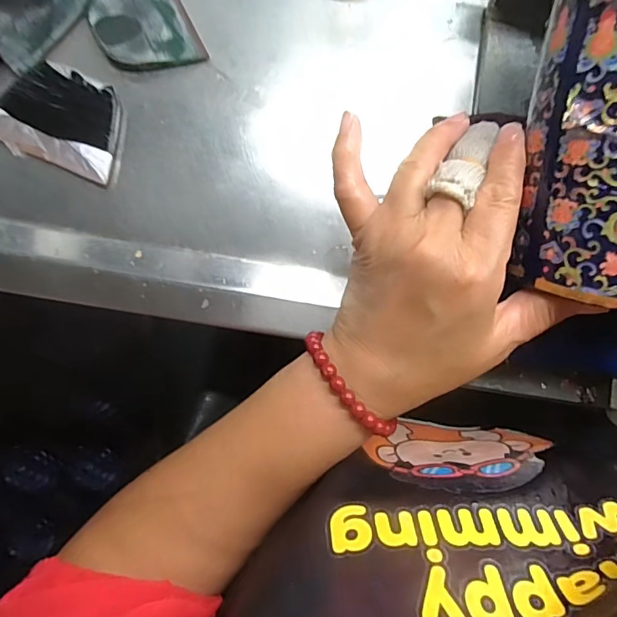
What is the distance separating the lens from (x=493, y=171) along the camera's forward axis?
0.708 feet

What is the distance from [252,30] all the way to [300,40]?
3.2 cm

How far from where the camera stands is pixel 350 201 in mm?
229

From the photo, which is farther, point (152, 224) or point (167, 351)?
point (167, 351)

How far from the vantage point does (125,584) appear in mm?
245

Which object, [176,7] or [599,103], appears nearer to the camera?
[599,103]

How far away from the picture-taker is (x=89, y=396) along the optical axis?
0.79 m

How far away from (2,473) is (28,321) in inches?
9.02

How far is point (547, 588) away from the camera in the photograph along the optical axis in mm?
190

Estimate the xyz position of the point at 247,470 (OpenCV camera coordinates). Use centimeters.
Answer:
(-2.9, 7.9, 24.9)

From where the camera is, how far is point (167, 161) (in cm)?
31.4

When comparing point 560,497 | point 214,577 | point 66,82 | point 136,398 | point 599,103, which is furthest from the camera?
point 136,398

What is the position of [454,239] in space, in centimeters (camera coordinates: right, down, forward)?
(6.3, -3.0, 20.2)

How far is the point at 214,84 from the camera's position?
1.016ft

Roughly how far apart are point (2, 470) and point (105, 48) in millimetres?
705

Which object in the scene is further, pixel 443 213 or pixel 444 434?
pixel 444 434

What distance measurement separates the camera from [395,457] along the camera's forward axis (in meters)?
0.28

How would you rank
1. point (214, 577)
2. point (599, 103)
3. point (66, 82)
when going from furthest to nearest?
point (66, 82)
point (214, 577)
point (599, 103)

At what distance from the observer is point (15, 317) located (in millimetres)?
759

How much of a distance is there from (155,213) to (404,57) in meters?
0.20

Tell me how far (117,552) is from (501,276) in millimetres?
233

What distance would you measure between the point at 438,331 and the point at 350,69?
0.668 ft

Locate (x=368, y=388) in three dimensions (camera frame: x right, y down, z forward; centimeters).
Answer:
(2.9, 3.7, 22.9)
